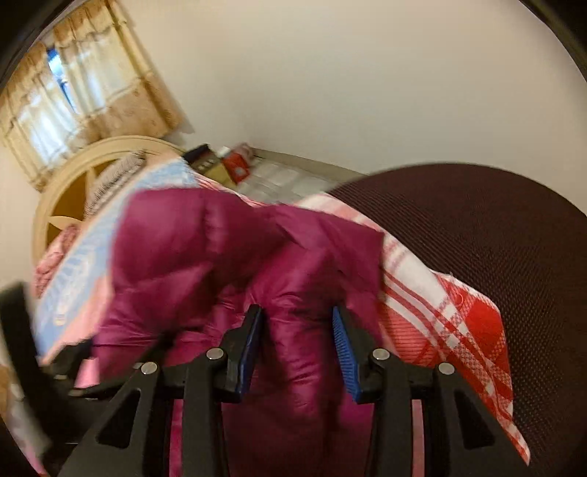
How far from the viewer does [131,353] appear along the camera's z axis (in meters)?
0.117

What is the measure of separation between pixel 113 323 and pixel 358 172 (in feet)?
4.353

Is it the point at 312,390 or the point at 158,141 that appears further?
the point at 158,141

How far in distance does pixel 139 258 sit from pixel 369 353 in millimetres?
159

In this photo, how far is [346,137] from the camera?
42.94 inches

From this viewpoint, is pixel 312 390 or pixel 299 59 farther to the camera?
pixel 299 59

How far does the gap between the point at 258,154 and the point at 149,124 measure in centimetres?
108.7

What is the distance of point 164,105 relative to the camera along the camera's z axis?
133.5cm

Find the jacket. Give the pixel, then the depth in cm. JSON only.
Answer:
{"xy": [175, 248], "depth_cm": 13.7}

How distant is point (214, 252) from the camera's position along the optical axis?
14.0 cm

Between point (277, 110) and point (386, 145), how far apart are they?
2.674ft

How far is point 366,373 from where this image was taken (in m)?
0.070

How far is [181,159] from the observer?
0.996m

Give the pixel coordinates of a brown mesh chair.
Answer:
(496, 238)

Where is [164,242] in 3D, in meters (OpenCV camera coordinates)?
(-0.091, -0.006, 0.136)

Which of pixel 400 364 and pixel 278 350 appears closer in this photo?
pixel 400 364

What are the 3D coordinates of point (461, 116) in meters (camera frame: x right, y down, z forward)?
(0.594, -0.486, 0.530)

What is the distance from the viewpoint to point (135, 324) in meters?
0.132

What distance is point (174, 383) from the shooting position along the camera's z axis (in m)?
0.064
